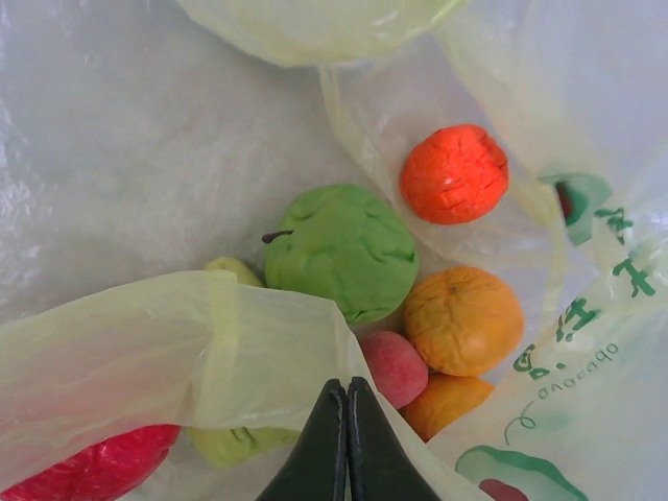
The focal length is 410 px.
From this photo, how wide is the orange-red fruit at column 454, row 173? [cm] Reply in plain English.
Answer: The width across the orange-red fruit at column 454, row 173 works out to 6.3 centimetres.
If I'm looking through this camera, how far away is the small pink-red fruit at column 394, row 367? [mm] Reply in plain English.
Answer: The distance between the lens and the small pink-red fruit at column 394, row 367 is 217 millimetres.
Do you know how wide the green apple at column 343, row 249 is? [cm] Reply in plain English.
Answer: The green apple at column 343, row 249 measures 6.8 centimetres across.
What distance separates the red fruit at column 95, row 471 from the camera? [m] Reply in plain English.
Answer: The camera is separated from the red fruit at column 95, row 471 by 0.154 metres.
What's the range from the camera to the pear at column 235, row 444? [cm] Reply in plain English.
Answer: In camera coordinates, the pear at column 235, row 444 has a depth of 17.5 centimetres.
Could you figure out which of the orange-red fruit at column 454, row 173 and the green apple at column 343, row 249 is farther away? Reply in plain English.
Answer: Between the orange-red fruit at column 454, row 173 and the green apple at column 343, row 249, the greater distance from the camera belongs to the orange-red fruit.
